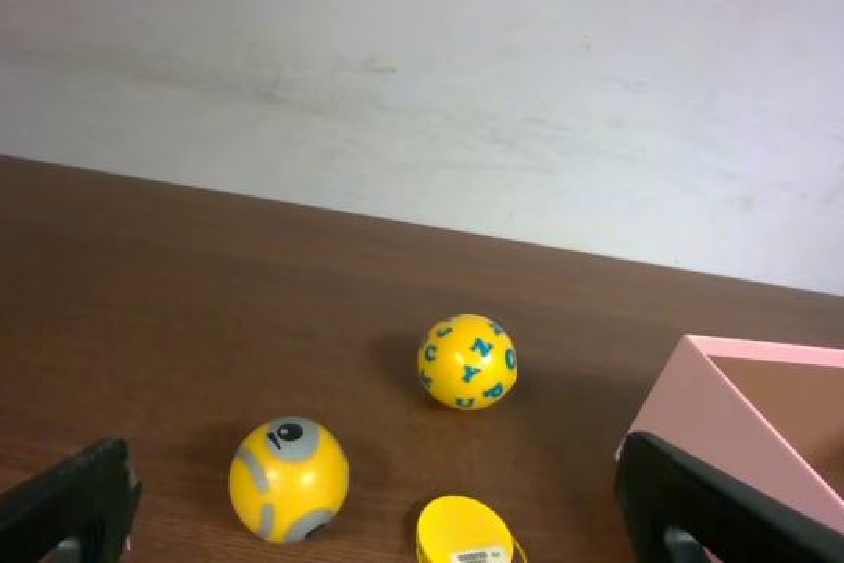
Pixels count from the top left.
Sideways distance, fingertips to the lettered ball at column 466, row 360?
Answer: 53 mm right
Compute the distance along the gripper's forward axis from the finger tips to the lettered ball at column 466, row 360.
Answer: 195 mm
